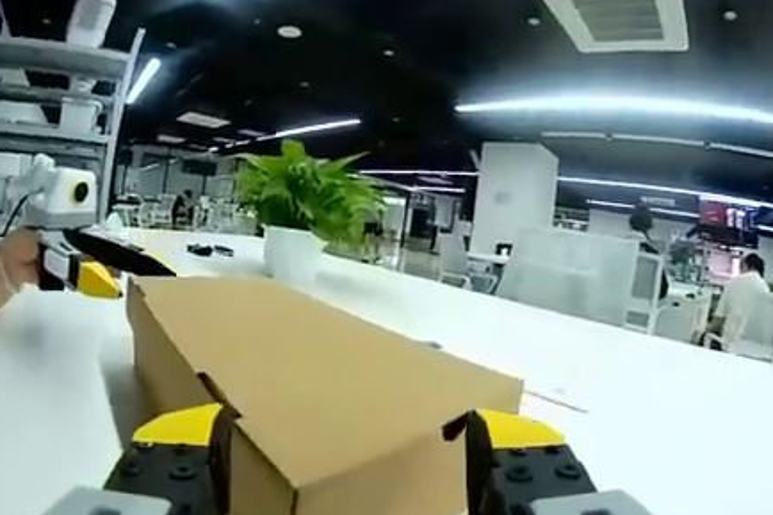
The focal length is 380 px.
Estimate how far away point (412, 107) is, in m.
4.50
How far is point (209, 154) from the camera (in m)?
5.51
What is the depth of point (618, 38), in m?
1.74
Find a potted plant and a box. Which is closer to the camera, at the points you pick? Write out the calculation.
Potted plant: pixel (310, 202), depth ≈ 83.7 cm
Box: pixel (346, 476), depth ≈ 10.0 cm
Depths: 10.0 < 83.7
Closer: box
